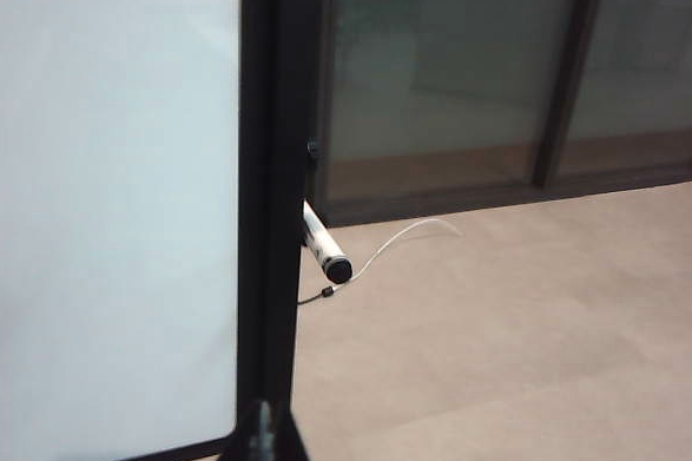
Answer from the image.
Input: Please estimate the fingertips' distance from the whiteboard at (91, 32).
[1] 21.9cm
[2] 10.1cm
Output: 1
